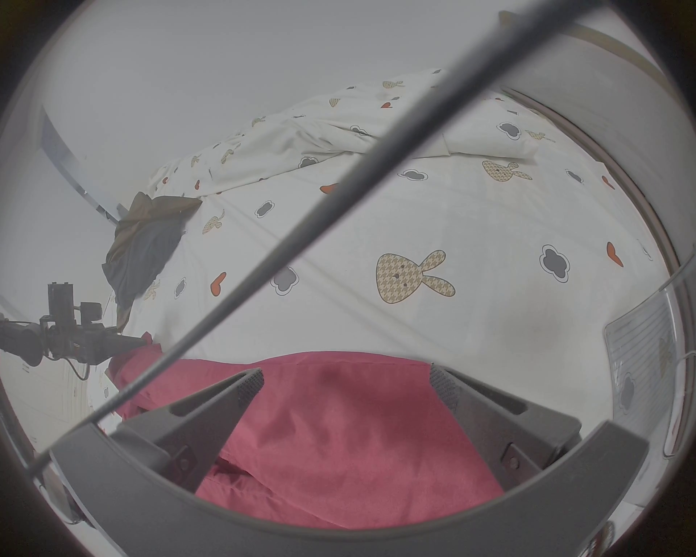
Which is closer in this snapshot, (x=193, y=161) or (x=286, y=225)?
(x=286, y=225)

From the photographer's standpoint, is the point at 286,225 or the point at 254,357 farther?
the point at 286,225

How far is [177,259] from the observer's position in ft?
1.24

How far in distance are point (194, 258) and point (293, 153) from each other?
325 millimetres

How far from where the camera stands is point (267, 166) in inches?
15.93

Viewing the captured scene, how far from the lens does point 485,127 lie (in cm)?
21.1

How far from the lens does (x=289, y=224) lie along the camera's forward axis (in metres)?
0.29

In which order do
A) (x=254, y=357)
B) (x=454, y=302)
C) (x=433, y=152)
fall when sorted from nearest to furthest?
1. (x=454, y=302)
2. (x=254, y=357)
3. (x=433, y=152)

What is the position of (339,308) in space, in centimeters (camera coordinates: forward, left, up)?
(19.7, 0.8, -3.2)

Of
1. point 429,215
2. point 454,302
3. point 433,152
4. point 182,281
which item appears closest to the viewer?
point 454,302

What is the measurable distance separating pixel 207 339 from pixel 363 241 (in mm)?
259

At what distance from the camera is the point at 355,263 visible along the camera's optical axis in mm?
219

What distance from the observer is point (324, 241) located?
24.8 cm

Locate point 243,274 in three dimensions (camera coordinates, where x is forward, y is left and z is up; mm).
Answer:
(267, 161, 6)

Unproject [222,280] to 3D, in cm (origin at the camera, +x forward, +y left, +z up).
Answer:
(27.6, 20.6, -0.4)

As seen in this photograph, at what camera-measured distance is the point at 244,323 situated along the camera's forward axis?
0.22 metres

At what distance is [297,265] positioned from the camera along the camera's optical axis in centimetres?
24.1

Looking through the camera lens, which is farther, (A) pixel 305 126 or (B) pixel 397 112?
(A) pixel 305 126

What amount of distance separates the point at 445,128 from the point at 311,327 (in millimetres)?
361

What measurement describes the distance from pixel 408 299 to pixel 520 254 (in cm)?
14.4

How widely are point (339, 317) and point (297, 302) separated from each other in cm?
5.6

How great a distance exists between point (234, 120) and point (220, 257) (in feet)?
2.84

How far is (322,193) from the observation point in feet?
0.99
